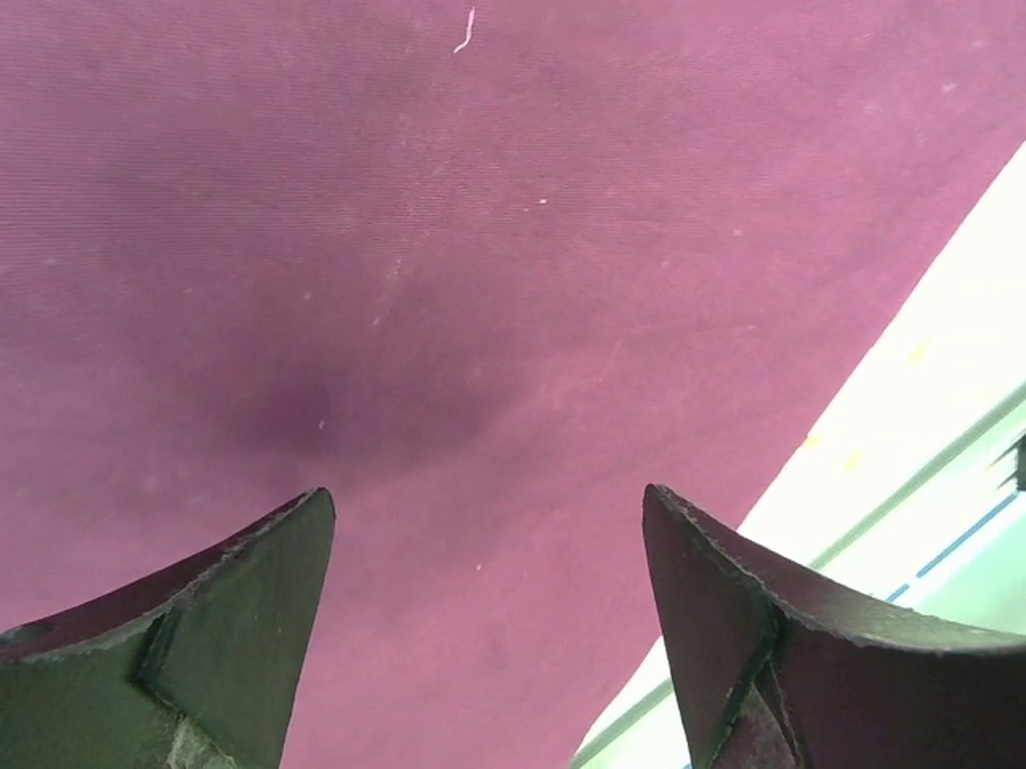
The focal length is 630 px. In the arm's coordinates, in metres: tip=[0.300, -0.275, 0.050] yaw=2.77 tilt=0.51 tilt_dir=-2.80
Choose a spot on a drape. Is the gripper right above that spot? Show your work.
Drape: pixel (483, 241)
Going straight down, the gripper lands at: (446, 421)
Offset right in the picture ≈ 0.012 m
Offset up in the picture ≈ 0.050 m
Picture right, in the arm's axes = (cos(yaw), sin(yaw)) = (cos(2.77), sin(2.77)) = (-0.932, 0.363)
Picture up, in the arm's axes = (-sin(yaw), cos(yaw)) = (-0.363, -0.932)
Move = offset right · picture right + offset up · picture up = 0.012 · (-0.932, 0.363) + 0.050 · (-0.363, -0.932) = (-0.029, -0.042) m
Target = tip + move = (0.300, -0.275) + (-0.029, -0.042) = (0.271, -0.317) m
Length of the move = √((-0.029)² + (-0.042)²) = 0.051 m
Lined up (within 0.02 m)? 0.051 ≥ 0.02, so no
